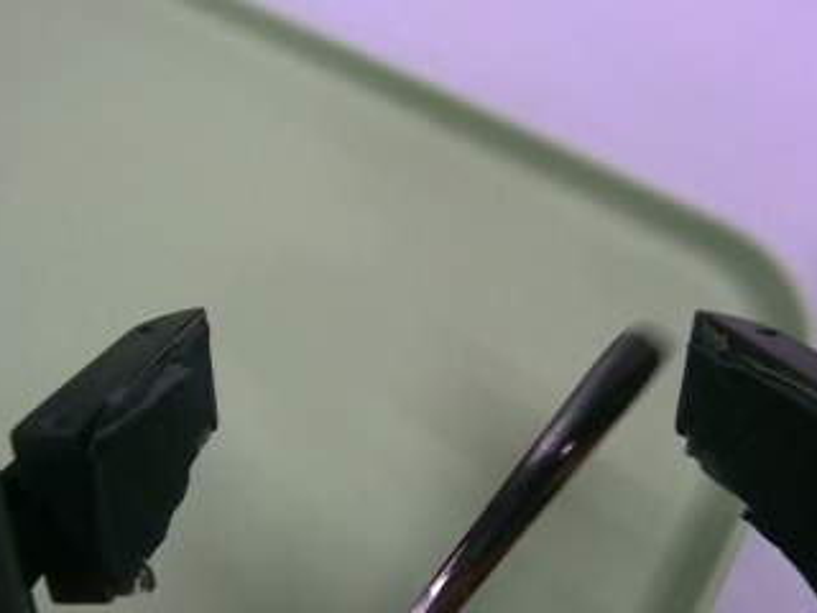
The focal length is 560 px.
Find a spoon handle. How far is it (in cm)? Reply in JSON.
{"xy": [547, 471], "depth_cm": 14.4}
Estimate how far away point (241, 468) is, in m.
0.15
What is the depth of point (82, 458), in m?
0.06
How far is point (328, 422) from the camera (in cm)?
15.6
